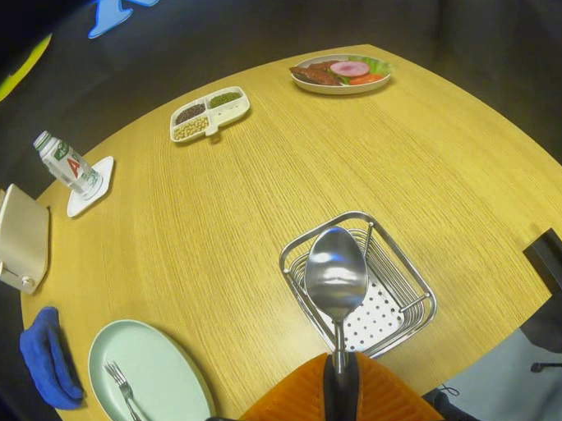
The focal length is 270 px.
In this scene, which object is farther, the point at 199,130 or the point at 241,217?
the point at 199,130

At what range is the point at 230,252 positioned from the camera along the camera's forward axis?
0.301m

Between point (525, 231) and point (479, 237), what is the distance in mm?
74

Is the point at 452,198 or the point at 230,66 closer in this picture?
the point at 452,198

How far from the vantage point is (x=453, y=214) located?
26.1cm

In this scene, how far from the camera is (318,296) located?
0.442 ft

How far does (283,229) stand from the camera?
11.85 inches

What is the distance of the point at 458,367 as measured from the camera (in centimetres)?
16.6

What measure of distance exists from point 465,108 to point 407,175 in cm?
22.9

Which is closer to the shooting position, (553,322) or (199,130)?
(199,130)

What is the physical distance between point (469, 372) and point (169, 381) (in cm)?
106.0

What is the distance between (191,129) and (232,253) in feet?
0.927

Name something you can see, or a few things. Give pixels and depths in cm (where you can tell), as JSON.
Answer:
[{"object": "small bottle", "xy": [62, 163]}, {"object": "spoon", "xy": [336, 274]}, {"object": "worktop", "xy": [272, 159], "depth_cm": 36.7}]

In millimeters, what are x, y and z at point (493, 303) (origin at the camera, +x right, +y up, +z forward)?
(211, -102, 193)

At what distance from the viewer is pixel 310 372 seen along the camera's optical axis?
0.106 metres

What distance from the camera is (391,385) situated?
0.081 metres

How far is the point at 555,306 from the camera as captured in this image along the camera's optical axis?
57.4 cm

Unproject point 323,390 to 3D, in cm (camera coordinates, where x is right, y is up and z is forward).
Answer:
(1.3, -8.4, 8.7)
